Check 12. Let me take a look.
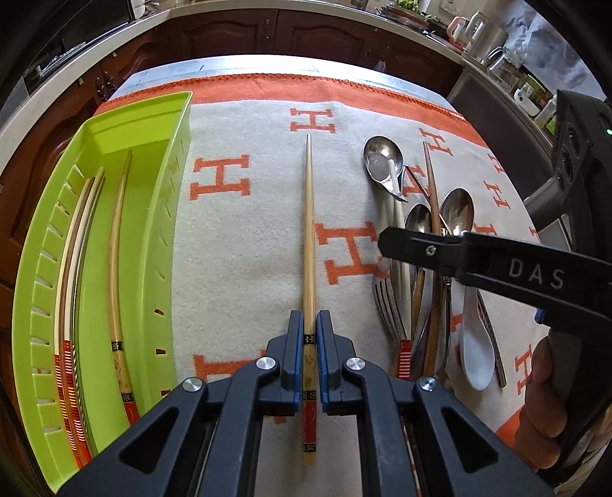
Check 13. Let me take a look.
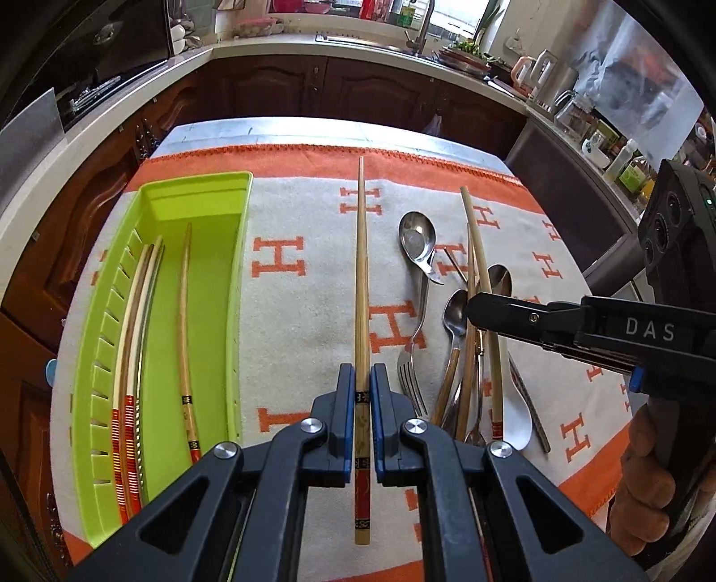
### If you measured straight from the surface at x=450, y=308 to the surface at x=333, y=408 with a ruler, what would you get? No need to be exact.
172 millimetres.

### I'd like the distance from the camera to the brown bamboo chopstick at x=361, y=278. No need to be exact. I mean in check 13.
155 millimetres.

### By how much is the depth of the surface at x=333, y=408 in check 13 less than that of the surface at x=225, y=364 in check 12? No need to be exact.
26 millimetres.

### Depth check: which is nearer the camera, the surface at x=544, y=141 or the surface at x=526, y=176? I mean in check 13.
The surface at x=544, y=141.

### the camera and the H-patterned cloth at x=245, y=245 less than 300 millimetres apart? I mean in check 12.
Yes.

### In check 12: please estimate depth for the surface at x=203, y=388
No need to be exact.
62 millimetres.

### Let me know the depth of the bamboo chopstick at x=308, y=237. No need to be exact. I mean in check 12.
151 millimetres.

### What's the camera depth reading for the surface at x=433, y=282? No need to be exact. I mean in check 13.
253 millimetres.

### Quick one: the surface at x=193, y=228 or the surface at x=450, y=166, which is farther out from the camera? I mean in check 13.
The surface at x=450, y=166.

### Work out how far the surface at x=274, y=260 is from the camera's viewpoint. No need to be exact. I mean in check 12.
147 millimetres.

